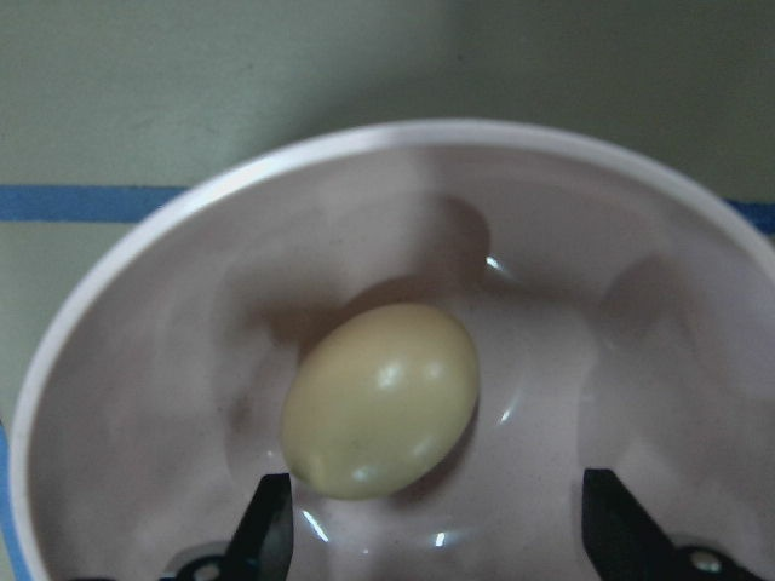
lateral move to align with the egg - left by 1.5 centimetres
hand-cam up/down offset from the gripper's centerline to the egg - up by 3.6 centimetres
